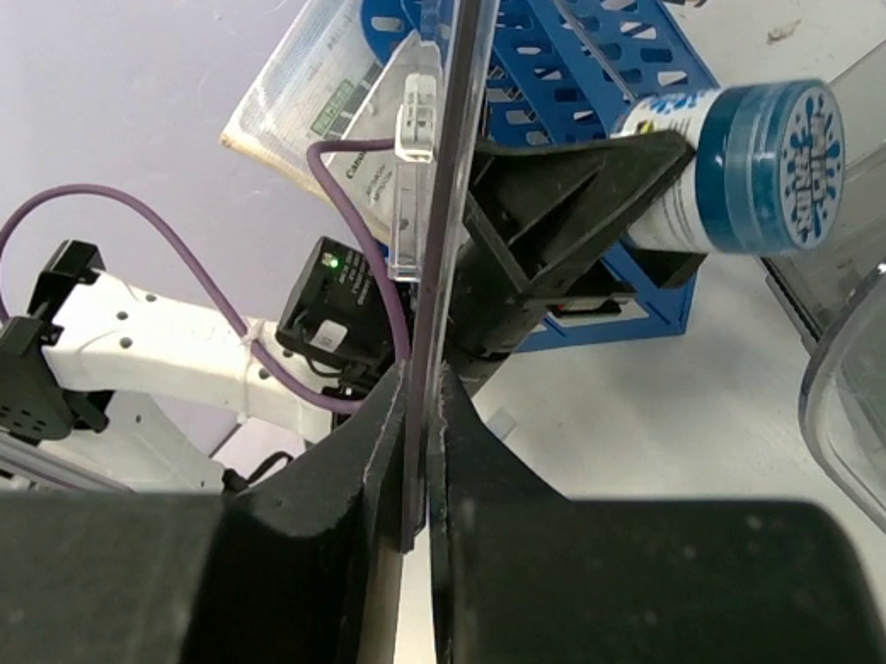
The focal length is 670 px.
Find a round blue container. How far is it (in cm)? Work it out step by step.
Pixel: (762, 189)
Opposite edges: (727, 89), (743, 250)
Size in the image = √((743 − 727)² + (250 − 89)²) = 162 px
Actual size ≈ 5.8 cm
Distance = focal length × actual size / size in the image = 670 × 5.8 / 162 = 24.0 cm
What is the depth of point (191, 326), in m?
0.412
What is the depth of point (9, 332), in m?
0.385
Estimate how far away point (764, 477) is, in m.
0.416
